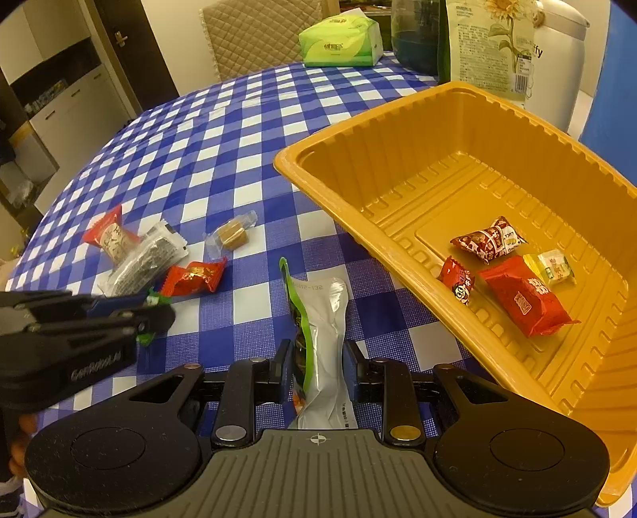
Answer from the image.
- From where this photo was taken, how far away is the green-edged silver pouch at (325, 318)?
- Somewhere near 5.5 inches.
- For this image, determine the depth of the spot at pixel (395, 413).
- About 2.6 inches from the camera.
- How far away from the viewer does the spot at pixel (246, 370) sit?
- About 3.4 inches from the camera.
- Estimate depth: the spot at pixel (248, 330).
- About 7.6 inches.
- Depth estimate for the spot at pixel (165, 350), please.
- 7.6 inches.
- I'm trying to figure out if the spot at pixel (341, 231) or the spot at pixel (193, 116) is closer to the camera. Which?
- The spot at pixel (341, 231), I think.
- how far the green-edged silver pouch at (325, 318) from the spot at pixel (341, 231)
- About 4.1 inches.
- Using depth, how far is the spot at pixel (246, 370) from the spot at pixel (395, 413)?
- 1.8 inches or so.
